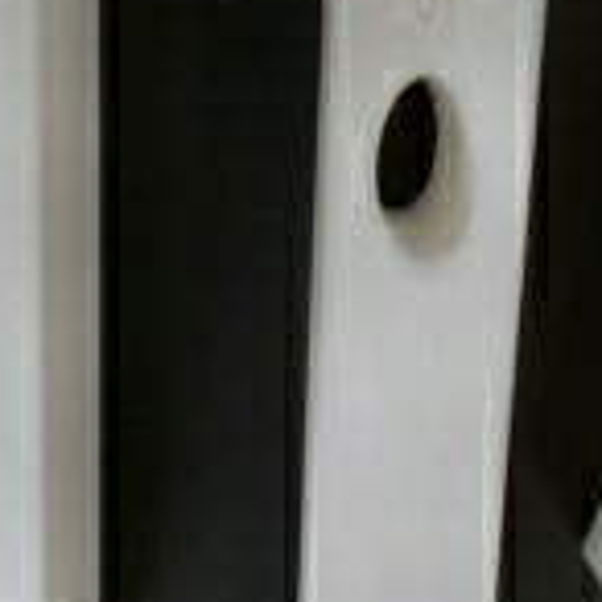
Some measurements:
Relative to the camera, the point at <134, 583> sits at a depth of 132 mm.
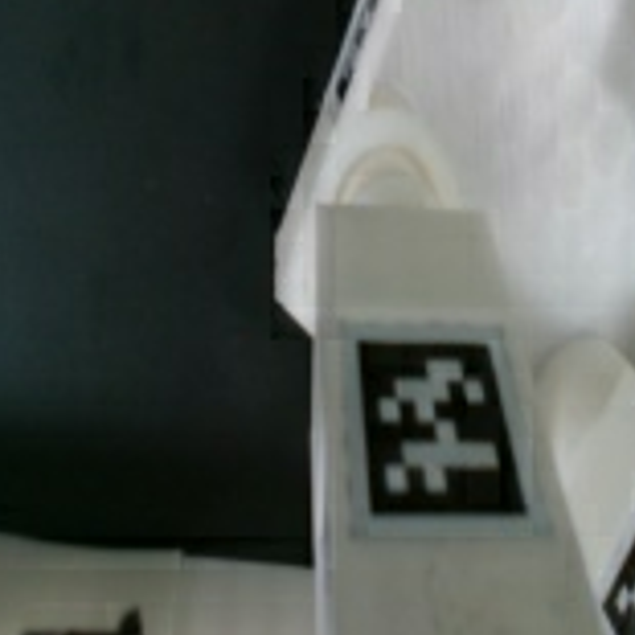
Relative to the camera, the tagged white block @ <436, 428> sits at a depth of 83 mm.
